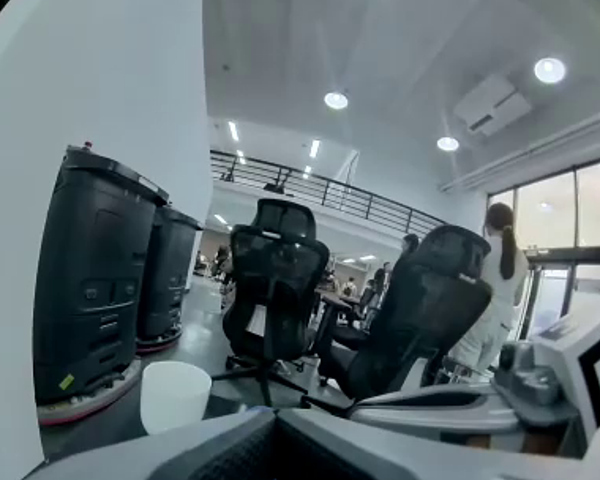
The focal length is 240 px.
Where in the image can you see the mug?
(177,393)

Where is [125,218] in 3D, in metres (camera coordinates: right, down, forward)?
(-0.681, -0.116, 0.821)

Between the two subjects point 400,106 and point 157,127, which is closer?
point 157,127

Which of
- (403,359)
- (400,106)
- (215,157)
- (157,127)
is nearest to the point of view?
(403,359)

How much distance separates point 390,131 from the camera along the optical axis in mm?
5639

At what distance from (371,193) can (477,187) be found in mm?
2918

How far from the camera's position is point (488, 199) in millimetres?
5707

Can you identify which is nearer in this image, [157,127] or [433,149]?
[157,127]

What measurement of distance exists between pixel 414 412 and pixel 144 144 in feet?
6.761

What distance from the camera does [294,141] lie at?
5.988 meters

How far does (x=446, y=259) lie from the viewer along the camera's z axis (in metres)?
0.803

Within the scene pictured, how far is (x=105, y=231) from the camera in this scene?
71.9cm

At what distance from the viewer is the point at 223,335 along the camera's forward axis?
224.3cm

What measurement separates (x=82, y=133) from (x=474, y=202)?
25.308ft

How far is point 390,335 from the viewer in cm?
84.7

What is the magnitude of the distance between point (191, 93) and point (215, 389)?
9.084 feet

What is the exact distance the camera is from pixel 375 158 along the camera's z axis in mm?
6104

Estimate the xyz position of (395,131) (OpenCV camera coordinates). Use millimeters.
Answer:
(2273, -2649, 5609)
